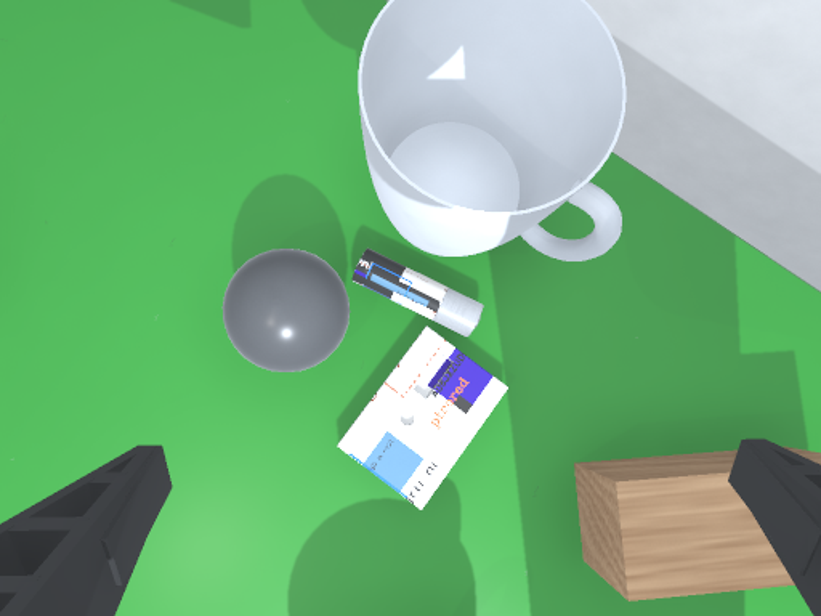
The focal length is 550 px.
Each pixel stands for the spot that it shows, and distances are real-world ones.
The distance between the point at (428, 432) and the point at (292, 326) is 8.7 cm.
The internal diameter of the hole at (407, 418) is 0.7 cm.
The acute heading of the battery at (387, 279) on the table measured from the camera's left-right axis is 26 deg.
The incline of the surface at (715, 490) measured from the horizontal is 0 deg.
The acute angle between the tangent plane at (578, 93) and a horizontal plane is 88 deg.
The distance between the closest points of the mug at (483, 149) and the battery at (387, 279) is 1.2 cm.
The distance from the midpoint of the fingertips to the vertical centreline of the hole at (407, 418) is 0.4 cm.
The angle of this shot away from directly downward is 8 deg.
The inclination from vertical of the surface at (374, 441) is 90 deg.
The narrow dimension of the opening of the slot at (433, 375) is 0.8 cm.
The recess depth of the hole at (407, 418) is 0.4 cm.
